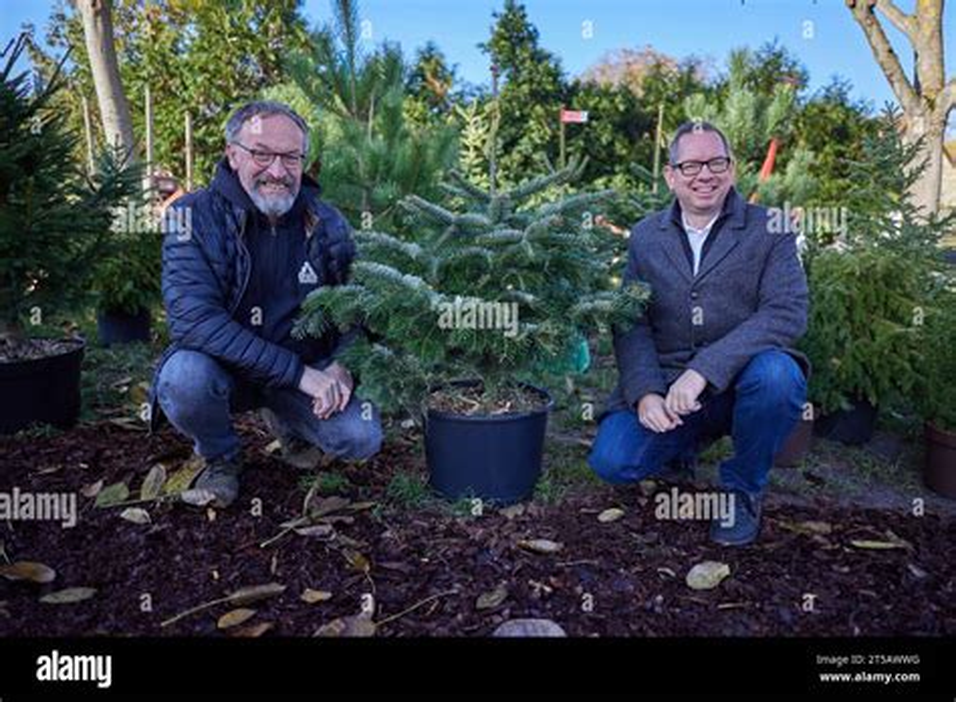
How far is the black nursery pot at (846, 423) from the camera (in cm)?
402.0
